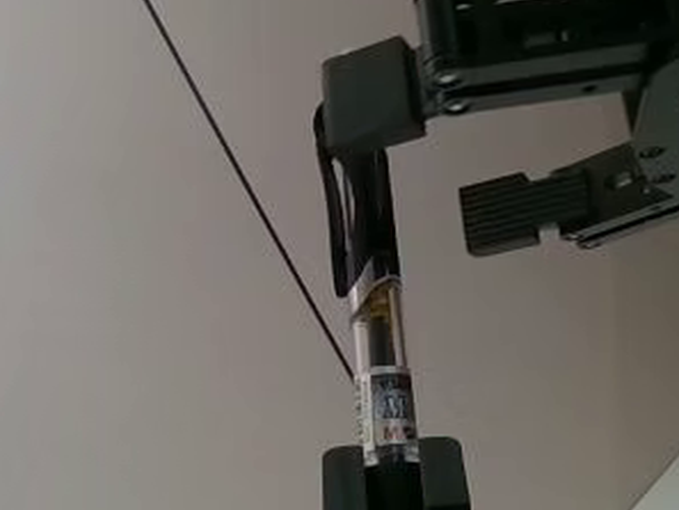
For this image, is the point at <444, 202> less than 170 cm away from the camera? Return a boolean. True
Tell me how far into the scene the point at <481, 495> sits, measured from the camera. Roughly 66.7 cm.
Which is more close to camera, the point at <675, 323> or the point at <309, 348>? Going with the point at <309, 348>.
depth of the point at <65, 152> Somewhere near 56.6 cm.
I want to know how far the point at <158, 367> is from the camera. That's 56.7 cm.
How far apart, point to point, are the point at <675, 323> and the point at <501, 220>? Close to 63.5 cm.
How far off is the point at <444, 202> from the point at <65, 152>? I'd say 29.4 cm.
